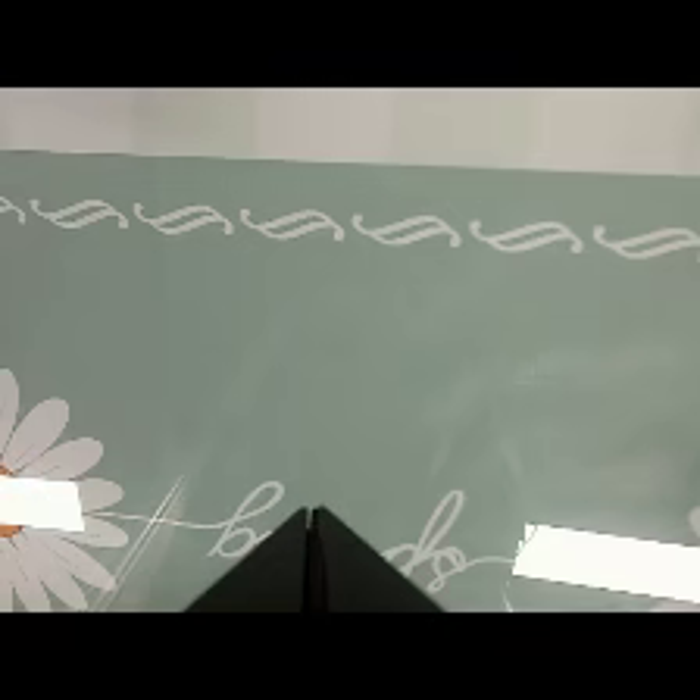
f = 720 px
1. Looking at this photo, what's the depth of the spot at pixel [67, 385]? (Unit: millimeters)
Approximately 285 mm.
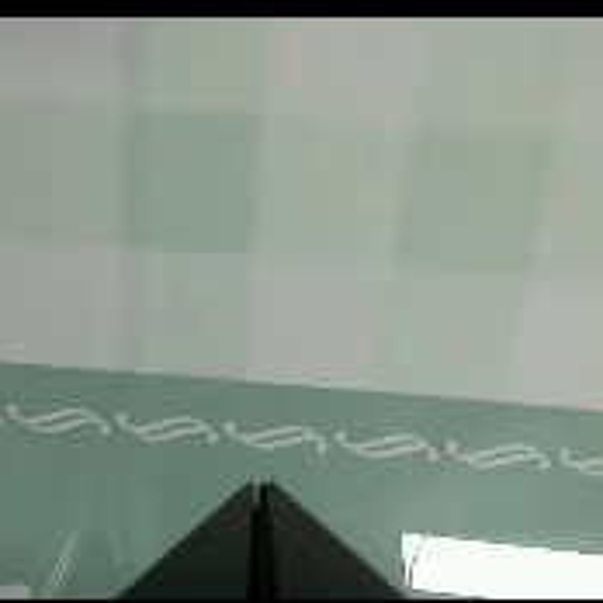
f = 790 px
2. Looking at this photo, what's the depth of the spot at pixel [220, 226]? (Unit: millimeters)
Approximately 254 mm.
